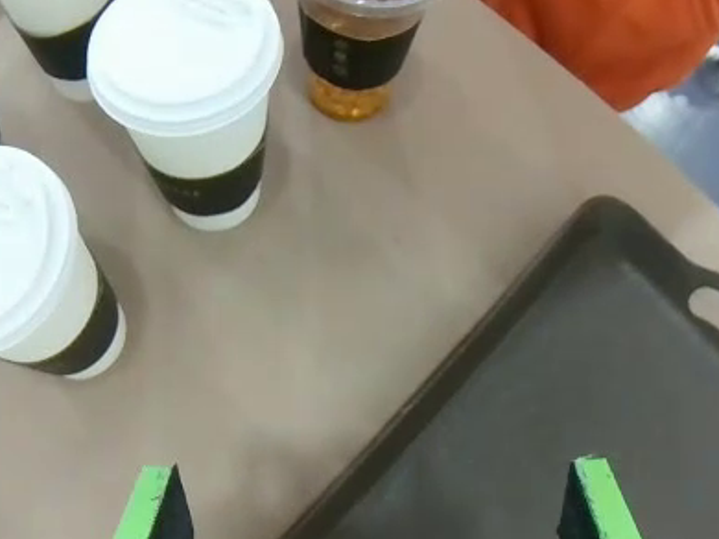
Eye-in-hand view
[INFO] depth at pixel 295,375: 40.3 cm
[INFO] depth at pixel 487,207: 45.1 cm
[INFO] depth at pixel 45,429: 37.6 cm
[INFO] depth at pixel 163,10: 28.1 cm
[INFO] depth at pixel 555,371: 41.7 cm
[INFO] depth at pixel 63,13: 29.8 cm
